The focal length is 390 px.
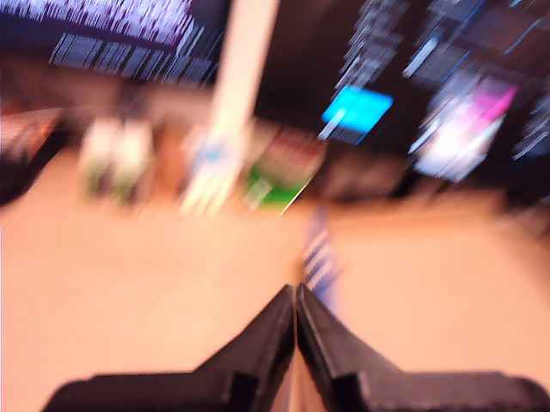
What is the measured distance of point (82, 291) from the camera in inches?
15.05

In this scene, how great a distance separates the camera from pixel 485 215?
22.79 inches

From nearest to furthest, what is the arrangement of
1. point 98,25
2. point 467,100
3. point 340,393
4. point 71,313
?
point 340,393, point 71,313, point 98,25, point 467,100

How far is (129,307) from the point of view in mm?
380

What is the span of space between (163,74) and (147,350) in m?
0.333

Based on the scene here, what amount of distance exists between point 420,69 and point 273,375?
48.5 centimetres

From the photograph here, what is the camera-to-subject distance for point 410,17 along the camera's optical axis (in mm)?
462

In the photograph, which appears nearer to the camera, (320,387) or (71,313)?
(320,387)

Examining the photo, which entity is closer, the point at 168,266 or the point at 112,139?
the point at 168,266

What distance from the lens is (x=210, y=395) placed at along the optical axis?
0.054 m

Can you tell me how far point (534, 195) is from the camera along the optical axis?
1.839 feet

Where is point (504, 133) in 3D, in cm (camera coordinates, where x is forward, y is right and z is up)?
(52.2, 29.3, 10.8)

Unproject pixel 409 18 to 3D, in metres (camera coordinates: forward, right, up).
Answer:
(0.463, 0.148, 0.232)

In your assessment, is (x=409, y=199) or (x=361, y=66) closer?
(x=361, y=66)

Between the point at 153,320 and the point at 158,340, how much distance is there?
0.026 metres

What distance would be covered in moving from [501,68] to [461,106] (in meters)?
0.063

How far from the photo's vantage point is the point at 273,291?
469mm

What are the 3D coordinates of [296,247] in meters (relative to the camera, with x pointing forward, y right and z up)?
(0.585, 0.017, -0.051)

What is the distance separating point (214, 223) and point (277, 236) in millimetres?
97

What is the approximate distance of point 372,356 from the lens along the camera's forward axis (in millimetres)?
84

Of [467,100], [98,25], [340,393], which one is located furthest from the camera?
[467,100]

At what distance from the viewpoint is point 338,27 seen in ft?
1.522

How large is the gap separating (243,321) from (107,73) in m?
0.343
